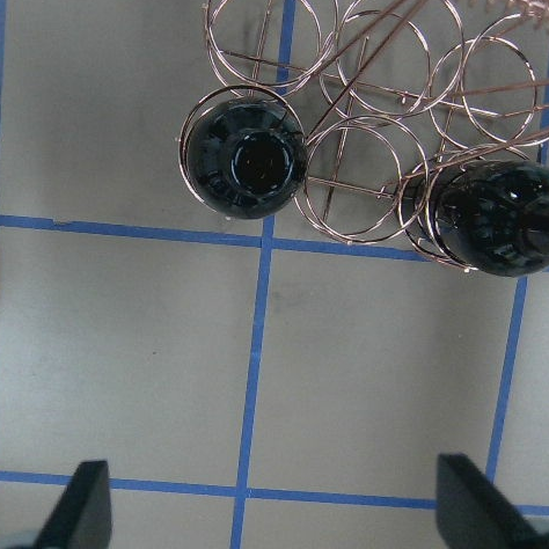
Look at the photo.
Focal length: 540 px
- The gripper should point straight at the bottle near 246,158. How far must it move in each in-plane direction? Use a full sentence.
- Relative to where the gripper currently aims, the bottle near 246,158 lies 0.006 m to the left and 0.099 m up.
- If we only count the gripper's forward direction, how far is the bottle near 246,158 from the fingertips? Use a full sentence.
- The axial distance from the jaws to the bottle near 246,158 is 0.063 m.
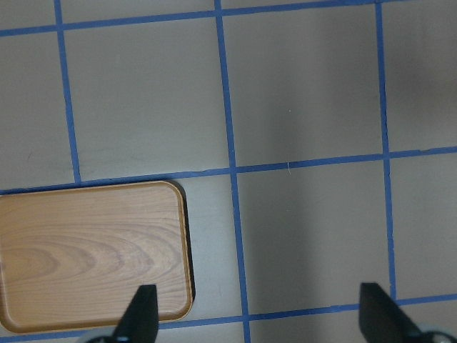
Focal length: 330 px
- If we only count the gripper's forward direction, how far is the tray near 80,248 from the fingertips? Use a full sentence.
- The axial distance from the jaws to the tray near 80,248 is 0.351 m.
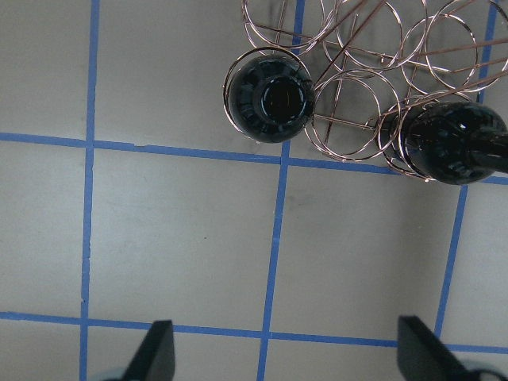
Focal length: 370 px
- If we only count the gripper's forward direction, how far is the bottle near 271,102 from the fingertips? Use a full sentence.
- The axial distance from the jaws to the bottle near 271,102 is 0.051 m.
